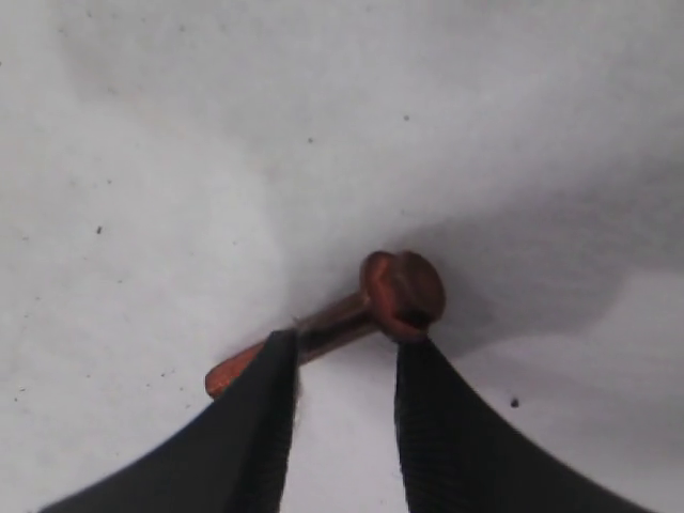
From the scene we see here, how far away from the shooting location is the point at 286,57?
10.1 centimetres

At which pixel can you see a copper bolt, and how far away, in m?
[369,309], 0.111 m

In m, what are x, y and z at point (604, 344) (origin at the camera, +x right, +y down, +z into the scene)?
(0.055, 0.024, 0.111)

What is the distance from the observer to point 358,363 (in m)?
0.13

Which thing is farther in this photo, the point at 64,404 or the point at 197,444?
the point at 64,404

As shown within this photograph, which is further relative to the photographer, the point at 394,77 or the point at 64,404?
the point at 64,404

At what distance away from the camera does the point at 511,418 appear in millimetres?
127

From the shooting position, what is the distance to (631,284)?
10.4cm

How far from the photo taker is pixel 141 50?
0.11 m

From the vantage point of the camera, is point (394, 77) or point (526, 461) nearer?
point (526, 461)

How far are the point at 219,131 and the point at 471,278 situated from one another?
6.2 centimetres

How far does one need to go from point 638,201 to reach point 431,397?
0.170 ft

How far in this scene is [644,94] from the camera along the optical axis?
8.8cm

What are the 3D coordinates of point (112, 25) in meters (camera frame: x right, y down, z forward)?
(-0.047, -0.042, 0.107)

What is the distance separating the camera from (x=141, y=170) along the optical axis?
121 mm

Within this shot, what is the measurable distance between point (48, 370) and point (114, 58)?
10.5 cm

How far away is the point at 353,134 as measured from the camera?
10.4 cm

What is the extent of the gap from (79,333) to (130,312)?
0.02m
